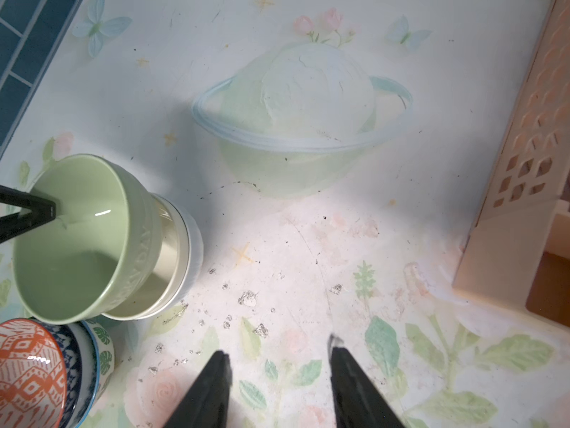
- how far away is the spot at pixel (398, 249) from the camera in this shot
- 26.2 cm from the camera.
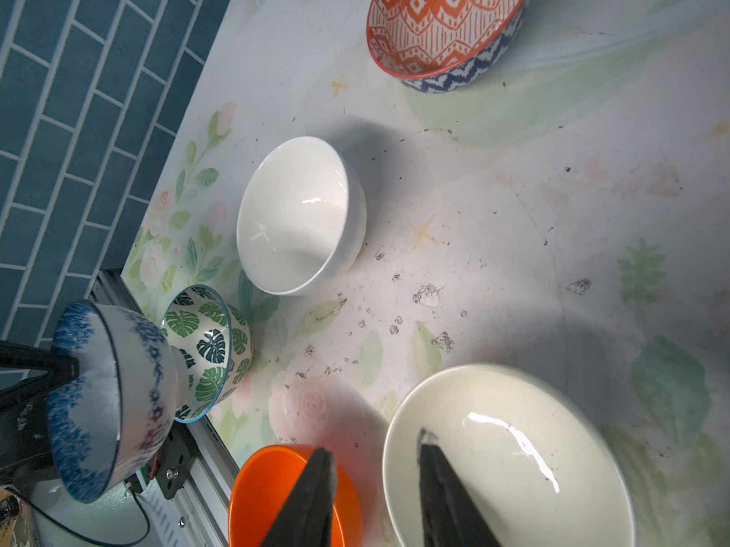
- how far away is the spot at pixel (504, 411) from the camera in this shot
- 19.9 cm from the camera.
